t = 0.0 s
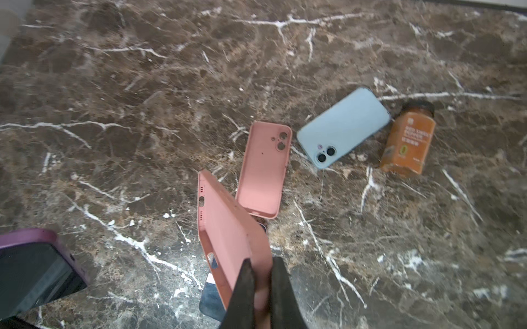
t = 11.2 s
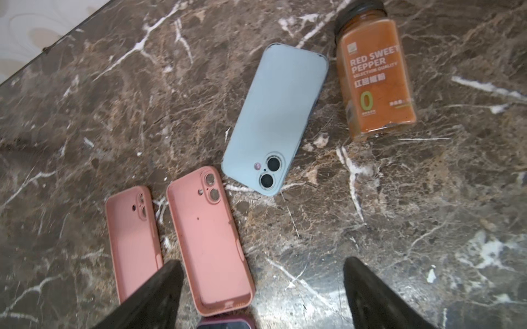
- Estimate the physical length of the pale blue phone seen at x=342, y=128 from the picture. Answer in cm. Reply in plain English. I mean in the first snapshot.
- 15.2 cm, roughly.
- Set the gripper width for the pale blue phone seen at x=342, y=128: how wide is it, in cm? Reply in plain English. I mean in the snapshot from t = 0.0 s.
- Probably around 7.6 cm.
